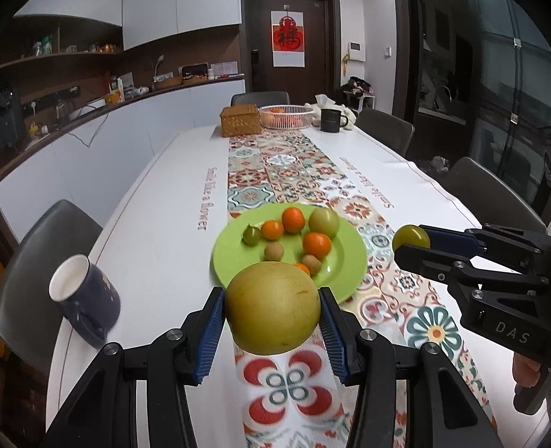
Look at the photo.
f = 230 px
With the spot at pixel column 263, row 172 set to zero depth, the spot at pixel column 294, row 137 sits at 243 mm.
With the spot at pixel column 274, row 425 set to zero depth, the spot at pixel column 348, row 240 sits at 181 mm.
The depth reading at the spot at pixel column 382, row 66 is 1544 mm.
